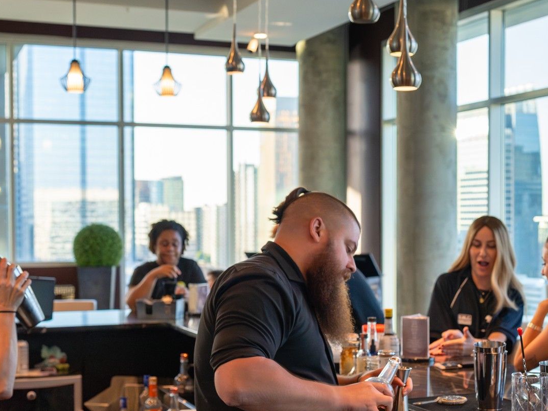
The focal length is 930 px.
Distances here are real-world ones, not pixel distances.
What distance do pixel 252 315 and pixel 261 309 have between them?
32mm

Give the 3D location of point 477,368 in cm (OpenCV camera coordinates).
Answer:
(58, 47, 261)

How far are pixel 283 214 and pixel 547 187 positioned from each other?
715cm

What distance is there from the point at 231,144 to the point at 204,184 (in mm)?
656

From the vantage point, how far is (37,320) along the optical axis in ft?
13.6

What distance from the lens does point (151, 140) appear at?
12369 millimetres

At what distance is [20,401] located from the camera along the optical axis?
15.6ft

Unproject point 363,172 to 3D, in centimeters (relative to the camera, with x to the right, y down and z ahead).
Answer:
(115, -43, 1182)

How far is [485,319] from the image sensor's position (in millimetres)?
4417

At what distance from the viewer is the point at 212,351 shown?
206cm

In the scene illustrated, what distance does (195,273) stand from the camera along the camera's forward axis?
6.54m

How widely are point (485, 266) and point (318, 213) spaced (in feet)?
7.64

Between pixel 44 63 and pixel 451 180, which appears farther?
pixel 44 63

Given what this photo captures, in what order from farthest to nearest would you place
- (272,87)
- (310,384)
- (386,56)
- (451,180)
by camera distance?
1. (386,56)
2. (451,180)
3. (272,87)
4. (310,384)

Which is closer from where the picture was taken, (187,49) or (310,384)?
(310,384)

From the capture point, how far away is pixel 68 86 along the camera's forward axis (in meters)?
8.17

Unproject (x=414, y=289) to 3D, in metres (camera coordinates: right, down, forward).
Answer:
(1.40, 0.84, 9.19)

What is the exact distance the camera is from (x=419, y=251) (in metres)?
9.11

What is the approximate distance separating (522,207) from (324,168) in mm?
3190

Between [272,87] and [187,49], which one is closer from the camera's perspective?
[272,87]

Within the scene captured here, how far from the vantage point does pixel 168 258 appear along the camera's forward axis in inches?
247

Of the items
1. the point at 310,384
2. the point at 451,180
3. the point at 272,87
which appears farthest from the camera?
the point at 451,180

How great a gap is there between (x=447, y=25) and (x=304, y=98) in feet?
10.1
